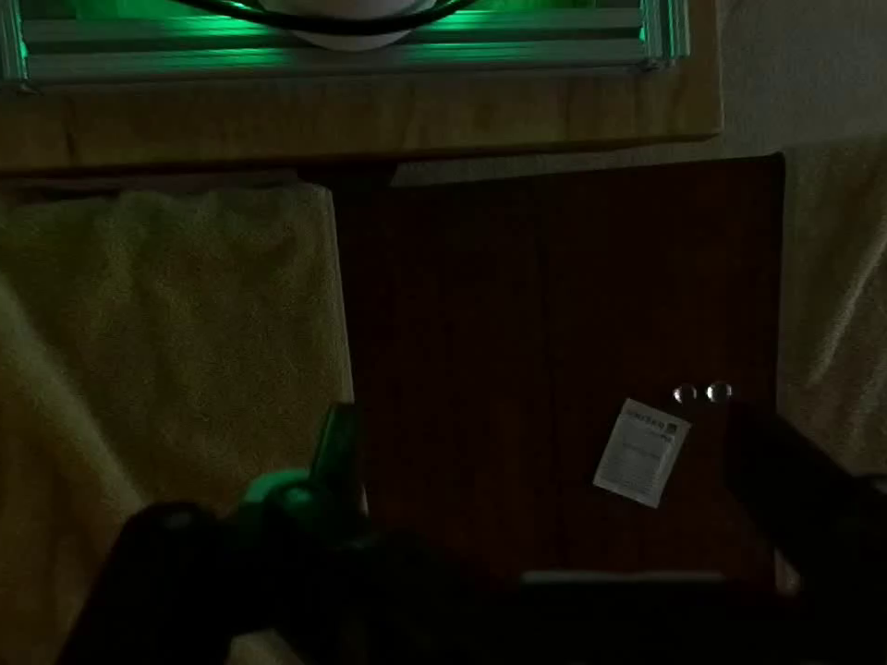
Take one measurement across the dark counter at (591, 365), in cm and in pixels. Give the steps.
Real span ~ 35.2 cm
Edge pixels: (351, 359), (774, 370)
Apparent span = sqrt((774 - 351)**2 + (370 - 359)**2) = 423 px
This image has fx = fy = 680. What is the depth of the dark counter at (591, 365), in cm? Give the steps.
Distance from the camera = focal length * real span / apparent span = 680 * 35.2 / 423 = 56.6 cm
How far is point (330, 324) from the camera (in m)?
0.50
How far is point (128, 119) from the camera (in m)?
0.49
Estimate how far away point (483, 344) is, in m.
0.54
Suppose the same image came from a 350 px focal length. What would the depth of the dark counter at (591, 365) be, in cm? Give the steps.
Distance from the camera = focal length * real span / apparent span = 350 * 35.2 / 423 = 29.1 cm
